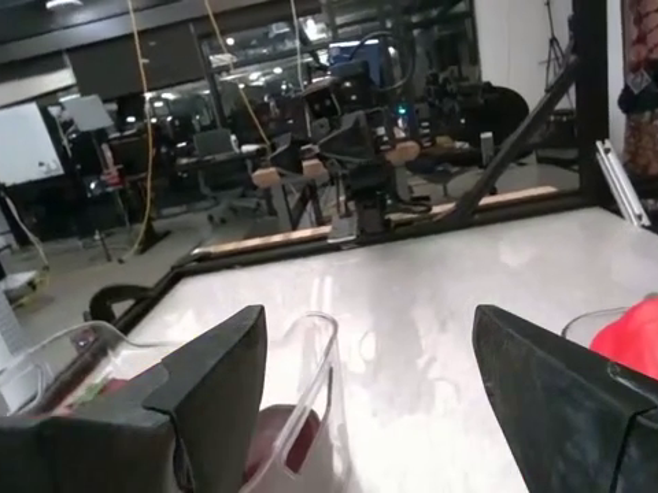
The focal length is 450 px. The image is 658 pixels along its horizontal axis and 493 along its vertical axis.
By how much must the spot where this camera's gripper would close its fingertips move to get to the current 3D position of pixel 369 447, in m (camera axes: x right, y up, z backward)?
(0.020, -0.132, -0.225)

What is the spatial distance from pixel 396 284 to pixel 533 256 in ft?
0.615

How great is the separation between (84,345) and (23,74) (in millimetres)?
4813

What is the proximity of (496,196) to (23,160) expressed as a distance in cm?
467.6

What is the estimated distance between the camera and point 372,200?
29.76 inches

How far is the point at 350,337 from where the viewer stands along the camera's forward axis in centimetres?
49.2

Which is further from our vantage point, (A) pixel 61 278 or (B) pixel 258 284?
(A) pixel 61 278

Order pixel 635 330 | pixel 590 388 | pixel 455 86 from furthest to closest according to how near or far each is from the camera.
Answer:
pixel 455 86 > pixel 635 330 > pixel 590 388

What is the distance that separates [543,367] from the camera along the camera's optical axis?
0.075m

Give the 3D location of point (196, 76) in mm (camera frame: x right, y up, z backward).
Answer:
(-1279, 1648, -4284)

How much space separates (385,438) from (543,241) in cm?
42.2

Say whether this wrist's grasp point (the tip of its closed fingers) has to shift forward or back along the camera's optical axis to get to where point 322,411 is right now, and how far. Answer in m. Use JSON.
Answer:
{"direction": "forward", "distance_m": 0.170}

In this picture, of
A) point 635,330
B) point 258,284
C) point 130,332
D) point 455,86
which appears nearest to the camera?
point 635,330

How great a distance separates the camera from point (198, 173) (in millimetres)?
4654

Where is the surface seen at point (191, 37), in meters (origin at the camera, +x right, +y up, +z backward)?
(-1.304, 1.977, -4.190)

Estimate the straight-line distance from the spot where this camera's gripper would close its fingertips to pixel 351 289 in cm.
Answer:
50.4

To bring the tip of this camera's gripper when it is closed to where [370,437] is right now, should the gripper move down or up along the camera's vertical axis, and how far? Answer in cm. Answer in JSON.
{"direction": "down", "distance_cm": 12.9}

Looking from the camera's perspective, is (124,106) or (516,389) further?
(124,106)

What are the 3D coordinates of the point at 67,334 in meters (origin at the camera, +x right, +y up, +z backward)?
(-0.227, -0.077, -0.382)

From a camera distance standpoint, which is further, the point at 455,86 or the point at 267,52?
the point at 267,52

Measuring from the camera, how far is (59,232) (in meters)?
4.608

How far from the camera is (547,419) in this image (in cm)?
7.5

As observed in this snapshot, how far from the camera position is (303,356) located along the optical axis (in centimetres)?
47.3

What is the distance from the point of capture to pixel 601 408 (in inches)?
2.43

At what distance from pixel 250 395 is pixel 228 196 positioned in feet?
15.991

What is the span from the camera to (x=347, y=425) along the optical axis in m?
0.360

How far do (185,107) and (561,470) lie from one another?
4728mm
